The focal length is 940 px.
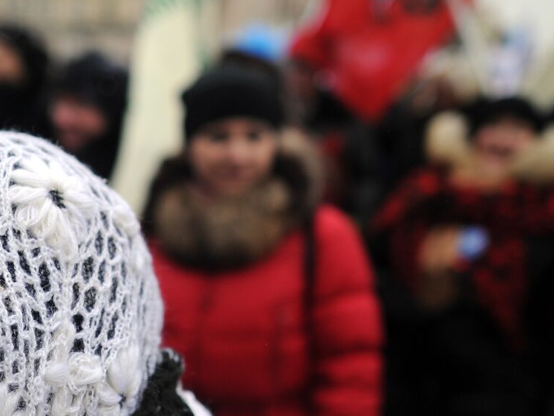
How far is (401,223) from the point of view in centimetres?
429

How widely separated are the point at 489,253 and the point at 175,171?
4.88 feet

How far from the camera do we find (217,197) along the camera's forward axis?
2.95 m

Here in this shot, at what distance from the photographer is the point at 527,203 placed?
404cm

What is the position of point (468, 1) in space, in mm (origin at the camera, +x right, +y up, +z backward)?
(1036, 1118, -5289)

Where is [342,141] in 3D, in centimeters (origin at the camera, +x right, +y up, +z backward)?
(40, 40, -584)

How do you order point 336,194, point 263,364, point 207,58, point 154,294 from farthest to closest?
point 336,194, point 207,58, point 263,364, point 154,294

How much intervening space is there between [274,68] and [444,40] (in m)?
1.38

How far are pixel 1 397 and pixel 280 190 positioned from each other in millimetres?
1785

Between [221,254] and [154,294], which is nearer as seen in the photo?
[154,294]

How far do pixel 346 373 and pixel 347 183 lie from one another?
9.47ft

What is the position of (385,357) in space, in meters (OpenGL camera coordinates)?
(0.47, -0.65, -4.14)

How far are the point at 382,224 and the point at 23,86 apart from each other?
77.8 inches

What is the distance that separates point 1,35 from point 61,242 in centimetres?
382

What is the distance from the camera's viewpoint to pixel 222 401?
2743mm

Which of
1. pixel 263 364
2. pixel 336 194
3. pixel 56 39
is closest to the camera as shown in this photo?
pixel 263 364

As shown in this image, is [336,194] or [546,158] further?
[336,194]

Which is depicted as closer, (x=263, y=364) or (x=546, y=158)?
(x=263, y=364)

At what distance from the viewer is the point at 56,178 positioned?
1347 millimetres

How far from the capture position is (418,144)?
20.0 ft

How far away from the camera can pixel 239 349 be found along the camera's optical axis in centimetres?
271

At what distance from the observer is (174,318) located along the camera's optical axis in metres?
2.72

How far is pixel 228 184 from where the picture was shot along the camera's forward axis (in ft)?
9.74
